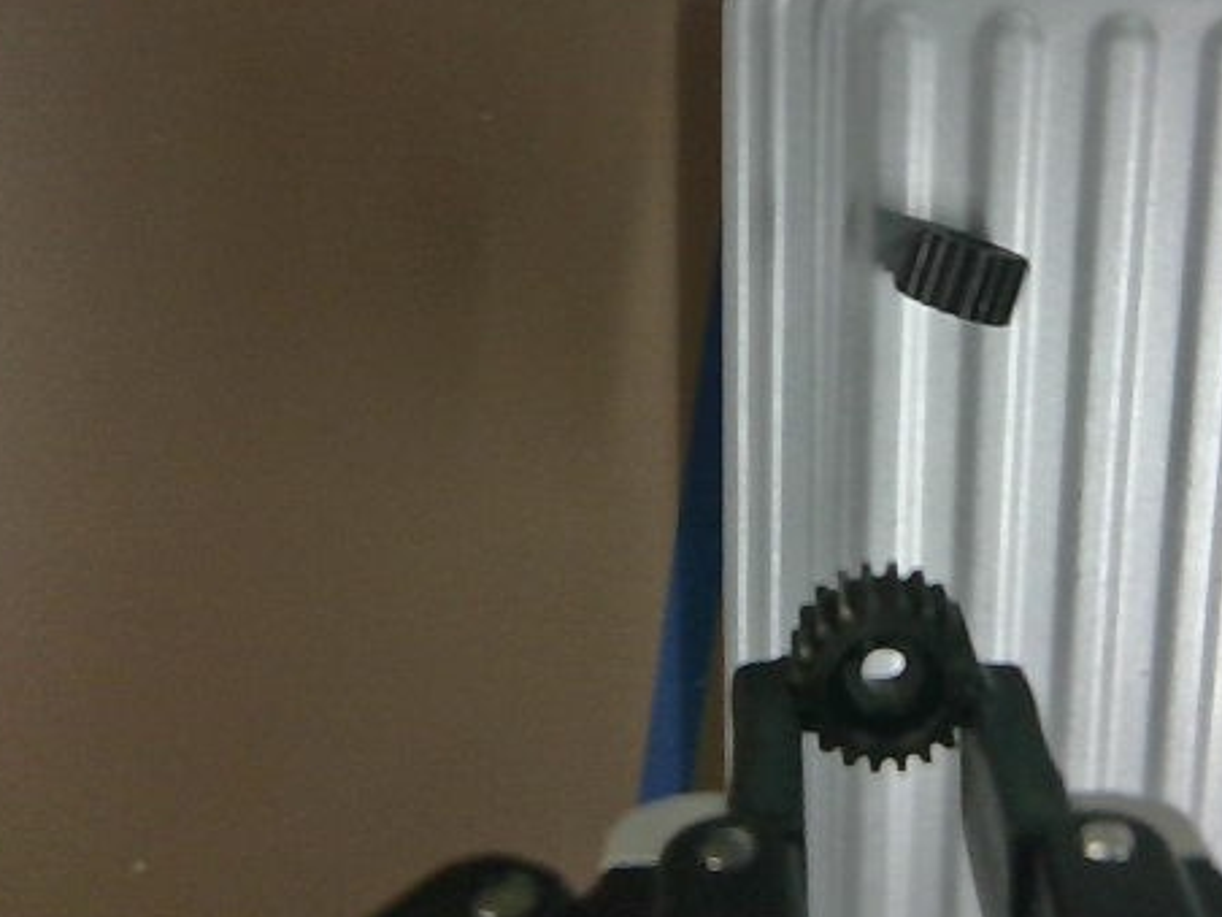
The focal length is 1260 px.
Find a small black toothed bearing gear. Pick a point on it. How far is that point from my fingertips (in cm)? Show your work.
Where the fingertips would meet: at (879, 742), depth: about 16.0 cm
Small black toothed bearing gear: at (880, 669), depth: about 15.2 cm
Forward = object depth - fingertip depth = 15.2 - 16.0 = -0.8 cm
Right of the fingertips: about -0.1 cm
Down from the fingertips: about -1.2 cm
Distance = sqrt(forward^2 + right^2 + down^2) = sqrt((-0.8)^2 + (-0.1)^2 + (-1.2)^2) = 1.4 cm
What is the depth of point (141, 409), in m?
0.227
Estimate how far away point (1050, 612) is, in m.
0.242
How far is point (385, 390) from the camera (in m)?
0.229
